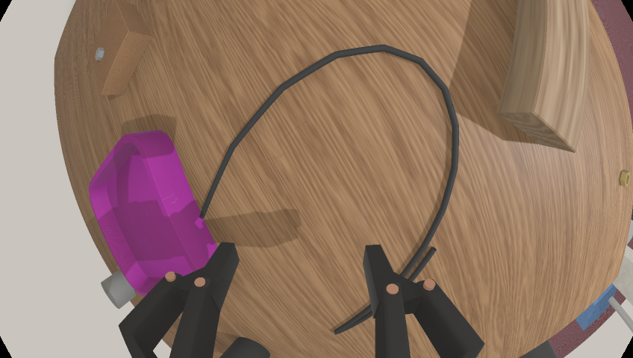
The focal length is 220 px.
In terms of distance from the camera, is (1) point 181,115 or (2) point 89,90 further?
(2) point 89,90

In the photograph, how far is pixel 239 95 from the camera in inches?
5.51

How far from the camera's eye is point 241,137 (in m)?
0.143

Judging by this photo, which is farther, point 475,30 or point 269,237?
point 269,237

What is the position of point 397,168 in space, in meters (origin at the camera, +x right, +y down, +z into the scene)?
(0.050, -0.007, 0.128)

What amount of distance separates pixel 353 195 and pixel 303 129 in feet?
0.172

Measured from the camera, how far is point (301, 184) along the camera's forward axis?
0.478ft

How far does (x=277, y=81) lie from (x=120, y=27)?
0.188 metres

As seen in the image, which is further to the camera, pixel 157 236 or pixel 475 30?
pixel 157 236

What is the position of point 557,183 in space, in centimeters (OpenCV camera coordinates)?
(18.9, 0.3, 9.7)

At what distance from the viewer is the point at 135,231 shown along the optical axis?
0.217 m

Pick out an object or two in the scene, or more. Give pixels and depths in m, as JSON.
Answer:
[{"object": "cylinder", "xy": [118, 289], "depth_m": 0.253}, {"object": "tray", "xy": [141, 212], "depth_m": 0.201}, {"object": "nut", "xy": [101, 55], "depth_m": 0.126}]

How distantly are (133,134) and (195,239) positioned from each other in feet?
0.341

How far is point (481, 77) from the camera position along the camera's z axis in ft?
0.328

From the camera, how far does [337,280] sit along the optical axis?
15.9 cm

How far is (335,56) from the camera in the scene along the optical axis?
0.380 feet

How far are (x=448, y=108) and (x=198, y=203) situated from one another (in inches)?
7.99

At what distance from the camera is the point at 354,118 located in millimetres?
127
